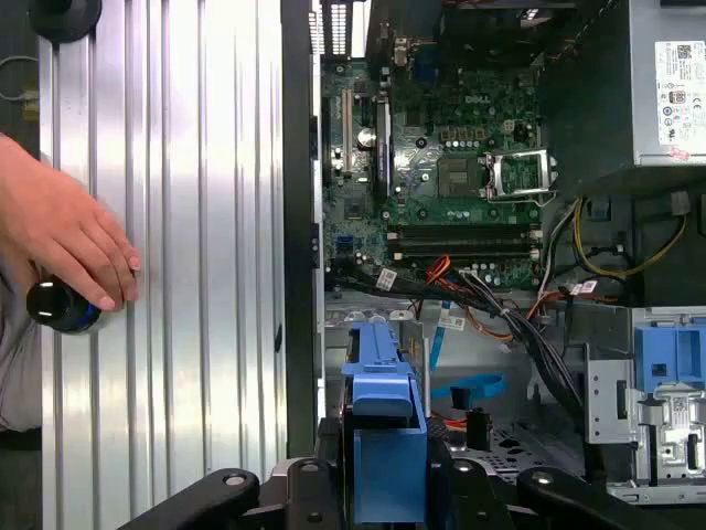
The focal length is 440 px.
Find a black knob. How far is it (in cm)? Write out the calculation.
Pixel: (61, 308)
Edge pixels: (32, 288), (87, 331)
Apparent span = √((87 - 32)² + (331 - 288)²) = 70 px
Physical span ≈ 6.4 cm
Depth = focal length · physical span / apparent span = 440 · 6.4 / 70 = 40.2 cm
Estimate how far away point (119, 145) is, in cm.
47.2
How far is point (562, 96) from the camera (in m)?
0.424
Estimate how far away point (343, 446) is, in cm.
13.5
